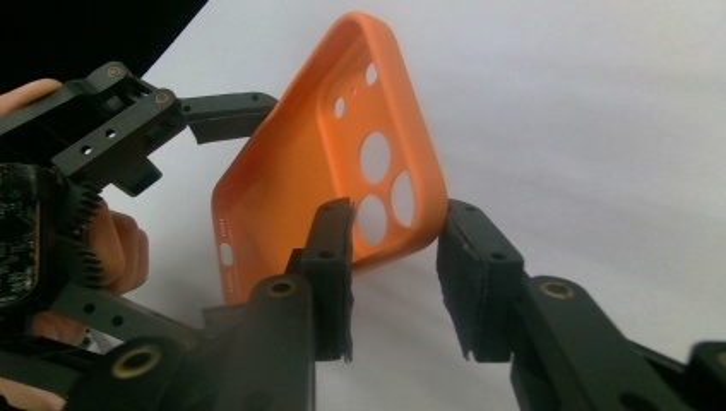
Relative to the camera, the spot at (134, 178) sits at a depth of 16.4 centimeters.
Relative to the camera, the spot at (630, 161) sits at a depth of 18.6 centimeters.
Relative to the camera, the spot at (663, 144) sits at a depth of 18.4 centimeters.
